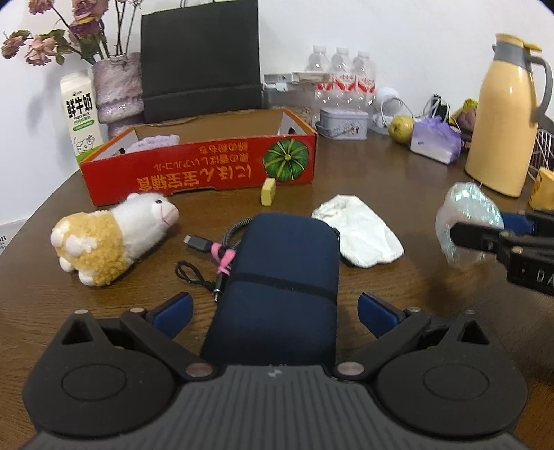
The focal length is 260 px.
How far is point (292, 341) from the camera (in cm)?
12.1
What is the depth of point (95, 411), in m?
0.035
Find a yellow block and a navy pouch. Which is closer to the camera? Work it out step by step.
Yellow block: at (268, 192), depth ≈ 29.0 cm
Navy pouch: at (284, 270), depth ≈ 15.7 cm
Comparison: 15.7 < 29.0
Closer: navy pouch
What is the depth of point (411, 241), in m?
0.240
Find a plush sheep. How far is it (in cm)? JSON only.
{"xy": [111, 239], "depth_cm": 17.8}
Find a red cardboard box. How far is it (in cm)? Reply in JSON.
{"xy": [194, 173], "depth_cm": 31.3}
